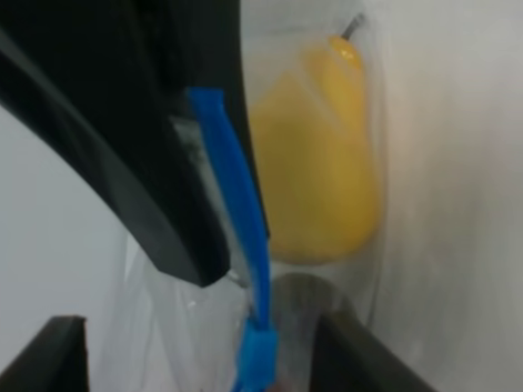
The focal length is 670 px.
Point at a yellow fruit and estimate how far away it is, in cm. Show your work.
Position in the image: (308, 123)
Edge pixels: (301, 54), (328, 260)
Apparent size = √((328 - 301)² + (260 - 54)²) = 208 px
True size ≈ 7.2 cm
Depth = focal length · true size / apparent size = 670 · 7.2 / 208 = 23.2 cm
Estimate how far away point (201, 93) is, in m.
0.111
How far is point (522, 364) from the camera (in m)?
0.208
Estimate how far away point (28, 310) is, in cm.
37.2
